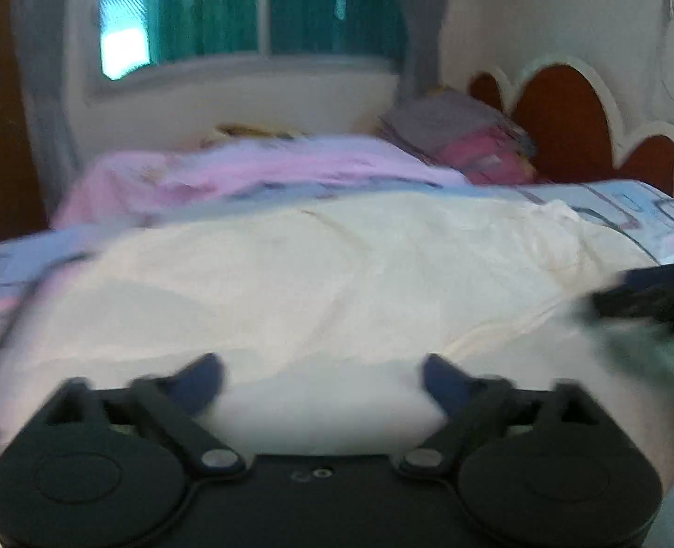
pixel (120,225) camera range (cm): 36.8
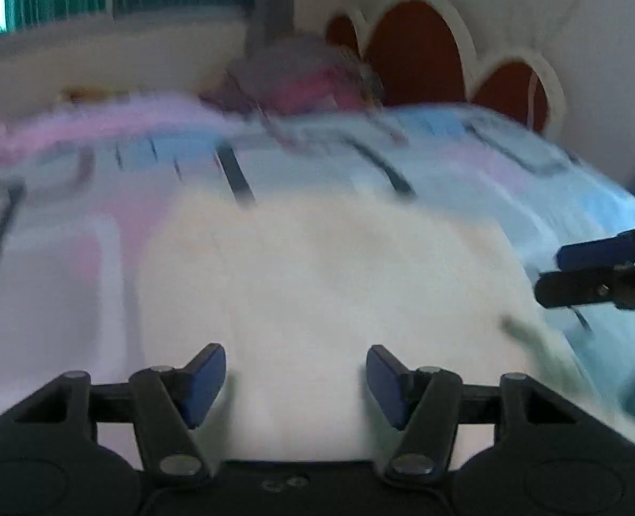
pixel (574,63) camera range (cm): 88.5
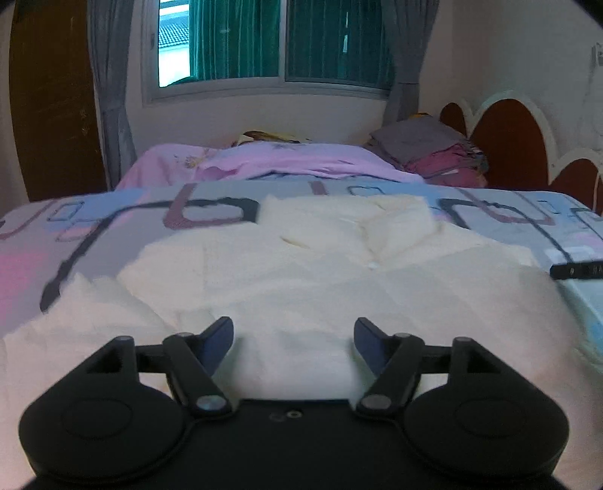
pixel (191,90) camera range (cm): 133.7
